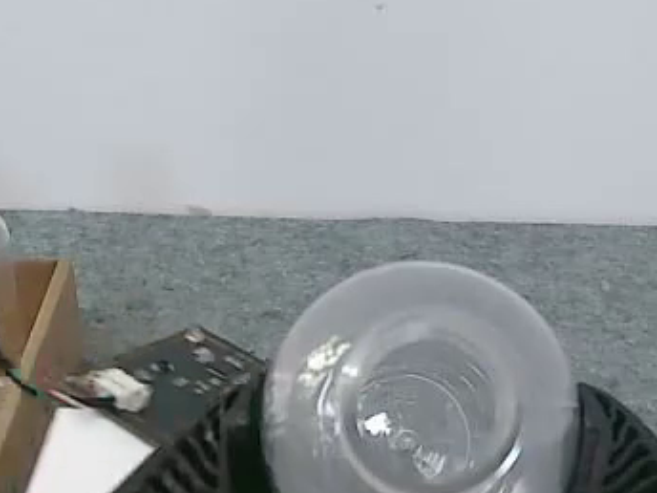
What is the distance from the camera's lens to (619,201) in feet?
1.785

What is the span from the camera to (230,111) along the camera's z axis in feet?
1.688

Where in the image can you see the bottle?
[419,348]

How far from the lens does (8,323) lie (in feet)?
1.297

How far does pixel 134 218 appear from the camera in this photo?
54.5 centimetres

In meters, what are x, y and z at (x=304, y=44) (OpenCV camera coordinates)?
(-0.013, -0.114, 0.489)

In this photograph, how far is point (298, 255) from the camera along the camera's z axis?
51.6 cm

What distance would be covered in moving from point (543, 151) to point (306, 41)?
161mm

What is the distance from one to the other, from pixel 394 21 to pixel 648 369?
9.30 inches

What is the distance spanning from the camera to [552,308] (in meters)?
0.481

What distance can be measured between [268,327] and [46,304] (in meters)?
0.112

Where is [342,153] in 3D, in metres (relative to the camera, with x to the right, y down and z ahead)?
(0.009, -0.057, 0.529)

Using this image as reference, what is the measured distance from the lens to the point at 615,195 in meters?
0.541

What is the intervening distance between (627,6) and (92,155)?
0.323 metres

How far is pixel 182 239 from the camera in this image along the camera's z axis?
1.730 feet
